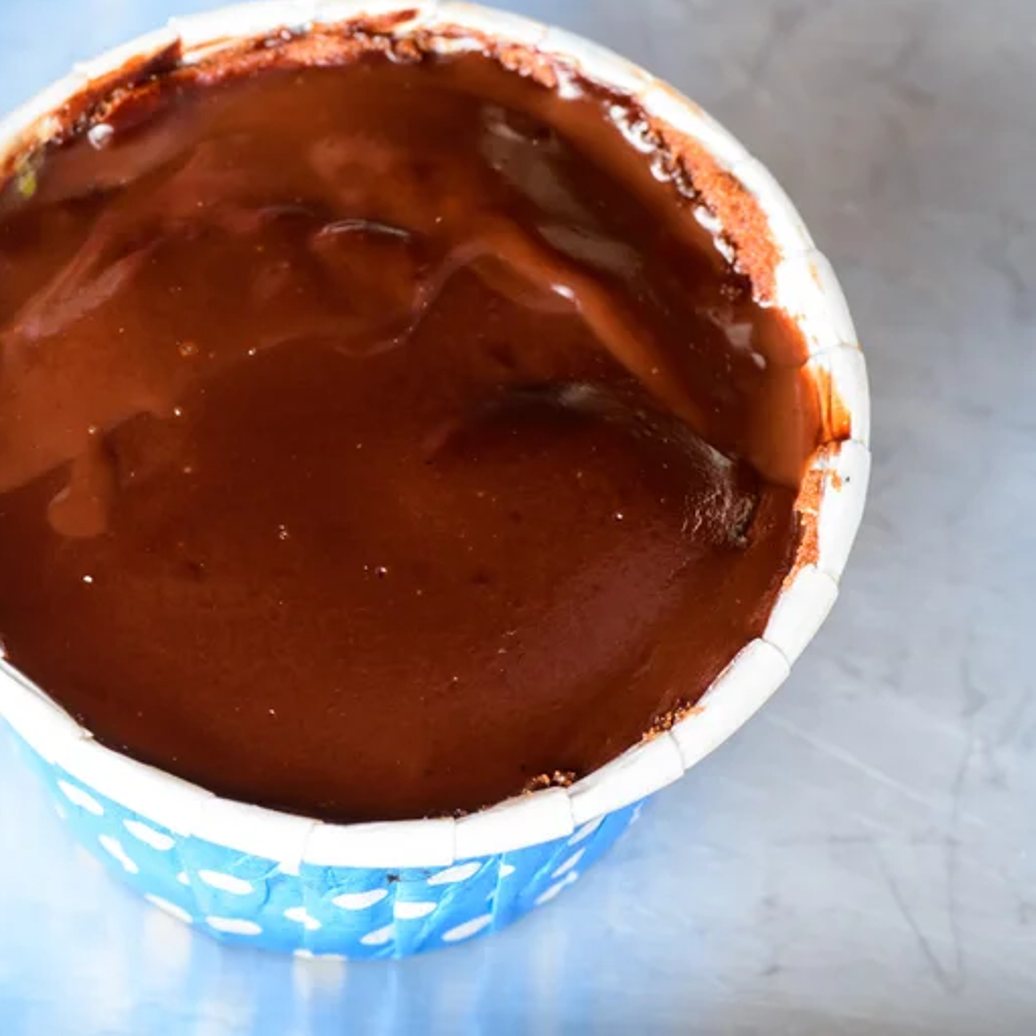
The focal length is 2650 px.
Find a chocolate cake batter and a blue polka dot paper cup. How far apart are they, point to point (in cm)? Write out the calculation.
Chocolate cake batter: pixel (363, 434), depth ≈ 17.9 cm
Blue polka dot paper cup: pixel (426, 854), depth ≈ 16.7 cm
Difference in the image plane ≈ 2.7 cm
Depth difference = 17.9 - 16.7 = 1.2 cm
Total distance = √(difference in the image plane² + depth difference²) = √(2.7² + 1.2²) = 3.0 cm
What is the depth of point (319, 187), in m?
0.190
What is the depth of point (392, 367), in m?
0.182
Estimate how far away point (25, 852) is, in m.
0.201
